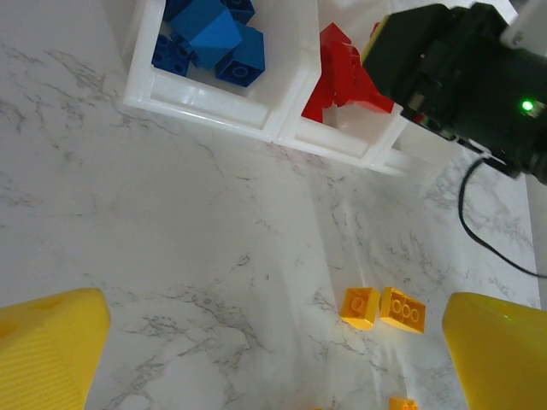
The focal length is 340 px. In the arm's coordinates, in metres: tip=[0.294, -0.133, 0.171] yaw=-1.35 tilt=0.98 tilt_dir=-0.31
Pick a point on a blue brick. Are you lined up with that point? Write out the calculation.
Blue brick: pixel (240, 16)
Going straight down, the gripper lands at: (129, 301)
Gap right in the image ≈ 0.059 m
Gap up in the image ≈ 0.249 m
Image right, in the arm's axes = (cos(yaw), sin(yaw)) = (cos(-1.35), sin(-1.35)) = (0.219, -0.976)
Image up, in the arm's axes = (-sin(yaw), cos(yaw)) = (0.976, 0.219)
Move = gap right × image right + gap up × image up = 0.059 × (0.219, -0.976) + 0.249 × (0.976, 0.219) = (0.256, -0.003) m
Target = tip + move = (0.294, -0.133) + (0.256, -0.003) = (0.550, -0.136) m
Distance to move = √(0.256² + (-0.003)²) = 0.256 m
Lined up (within 0.02 m)? 0.256 ≥ 0.02, so no
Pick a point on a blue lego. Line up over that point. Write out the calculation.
Blue lego: pixel (244, 64)
Going straight down, the gripper lands at: (129, 301)
Gap right in the image ≈ 0.061 m
Gap up in the image ≈ 0.194 m
Image right, in the arm's axes = (cos(yaw), sin(yaw)) = (cos(-1.35), sin(-1.35)) = (0.219, -0.976)
Image up, in the arm's axes = (-sin(yaw), cos(yaw)) = (0.976, 0.219)
Move = gap right × image right + gap up × image up = 0.061 × (0.219, -0.976) + 0.194 × (0.976, 0.219) = (0.203, -0.017) m
Target = tip + move = (0.294, -0.133) + (0.203, -0.017) = (0.497, -0.150) m
Distance to move = √(0.203² + (-0.017)²) = 0.204 m
Lined up before the move (within 0.02 m)? 0.204 ≥ 0.02, so no
